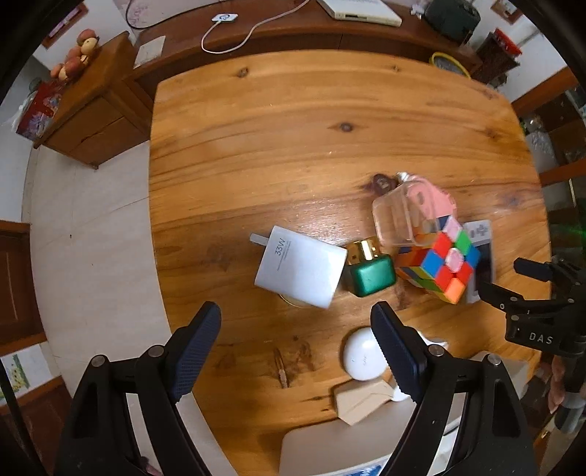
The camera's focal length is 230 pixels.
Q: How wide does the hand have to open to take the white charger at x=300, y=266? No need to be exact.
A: About 5 cm across.
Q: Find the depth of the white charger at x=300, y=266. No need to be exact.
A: Looks like 15 cm.
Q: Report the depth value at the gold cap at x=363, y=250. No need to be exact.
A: 17 cm, roughly.
